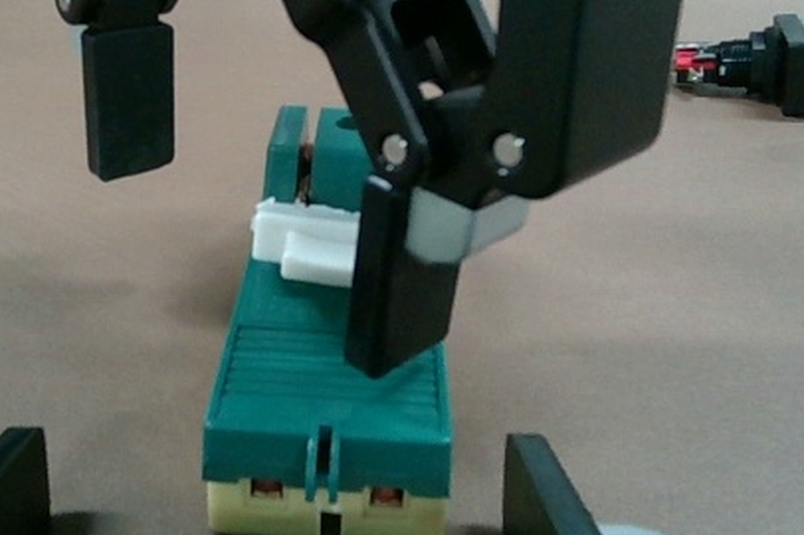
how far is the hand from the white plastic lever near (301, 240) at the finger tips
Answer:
Straight-line range from the fingertips to the white plastic lever near (301, 240): 0.053 m.
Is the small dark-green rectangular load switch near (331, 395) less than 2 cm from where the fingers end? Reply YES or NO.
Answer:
NO
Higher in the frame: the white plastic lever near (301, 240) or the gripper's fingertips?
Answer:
The white plastic lever near (301, 240) is higher in the frame.
